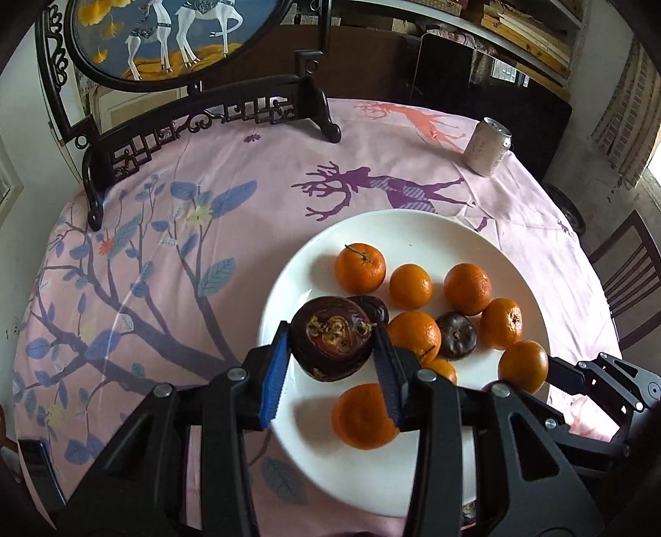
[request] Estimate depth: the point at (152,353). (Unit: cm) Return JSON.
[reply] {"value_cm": 16.4}
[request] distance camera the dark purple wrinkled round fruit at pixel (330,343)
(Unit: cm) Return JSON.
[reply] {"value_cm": 10.6}
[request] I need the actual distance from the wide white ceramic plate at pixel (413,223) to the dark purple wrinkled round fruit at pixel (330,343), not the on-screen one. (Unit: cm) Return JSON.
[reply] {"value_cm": 16.4}
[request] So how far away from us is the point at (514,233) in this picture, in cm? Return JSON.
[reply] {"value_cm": 27.2}
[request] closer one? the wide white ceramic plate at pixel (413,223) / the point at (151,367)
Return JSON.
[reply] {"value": "point at (151,367)"}
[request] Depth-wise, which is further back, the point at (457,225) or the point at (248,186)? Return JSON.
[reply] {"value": "point at (248,186)"}
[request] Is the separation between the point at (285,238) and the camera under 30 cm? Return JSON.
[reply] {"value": true}
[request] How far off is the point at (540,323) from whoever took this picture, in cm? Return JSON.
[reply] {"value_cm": 17.6}
